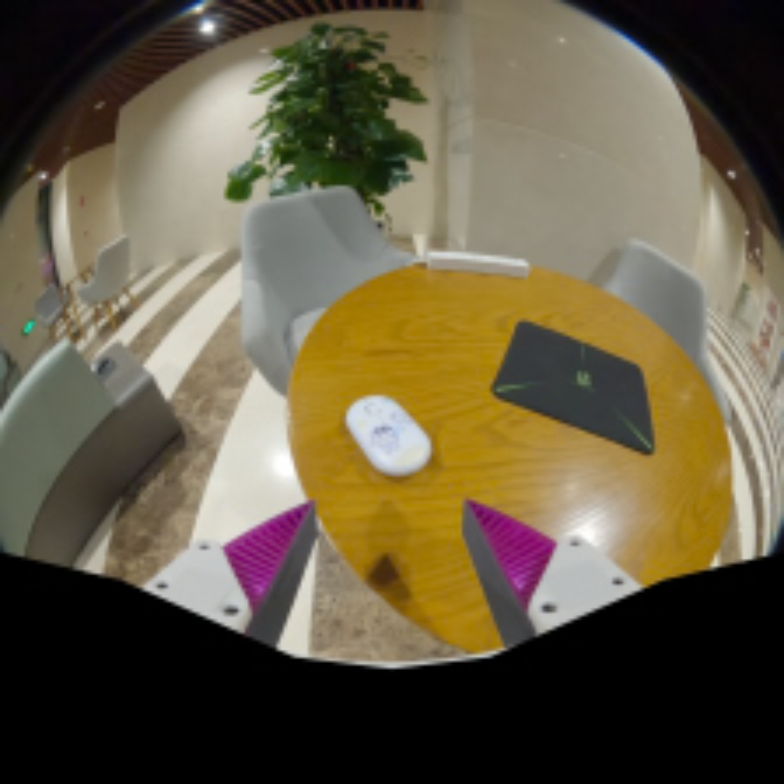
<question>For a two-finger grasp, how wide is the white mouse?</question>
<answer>It measures about 0.058 metres.</answer>
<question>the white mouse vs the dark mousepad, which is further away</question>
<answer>The dark mousepad is the farther one.</answer>
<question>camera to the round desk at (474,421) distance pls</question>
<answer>The round desk sits about 0.326 metres away.</answer>
